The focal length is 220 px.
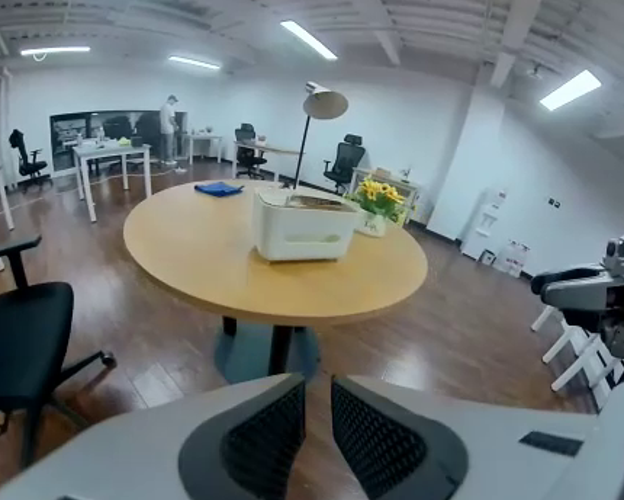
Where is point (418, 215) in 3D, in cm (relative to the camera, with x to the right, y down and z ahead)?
(200.5, -65.5, 385.2)

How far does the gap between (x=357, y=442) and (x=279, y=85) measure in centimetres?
592.4

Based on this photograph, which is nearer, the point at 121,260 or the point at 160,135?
the point at 121,260

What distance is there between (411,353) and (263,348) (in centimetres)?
93.1

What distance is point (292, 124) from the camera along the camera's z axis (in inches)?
178.05

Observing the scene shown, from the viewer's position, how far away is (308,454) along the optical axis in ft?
2.237

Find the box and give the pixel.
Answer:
(304, 226)

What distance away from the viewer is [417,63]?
3150 millimetres

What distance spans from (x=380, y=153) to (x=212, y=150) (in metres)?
4.391

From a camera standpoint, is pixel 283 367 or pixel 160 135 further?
pixel 160 135

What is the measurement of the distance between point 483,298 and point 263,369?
2.446 m

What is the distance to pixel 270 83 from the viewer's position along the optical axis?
4.505 m

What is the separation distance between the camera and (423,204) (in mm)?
3767

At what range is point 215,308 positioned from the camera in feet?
1.217

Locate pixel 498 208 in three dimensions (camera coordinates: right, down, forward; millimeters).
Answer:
(3148, -728, 2998)

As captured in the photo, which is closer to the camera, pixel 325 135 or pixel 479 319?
pixel 479 319

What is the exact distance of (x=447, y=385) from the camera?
1065 mm

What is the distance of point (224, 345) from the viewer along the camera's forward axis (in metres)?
1.055
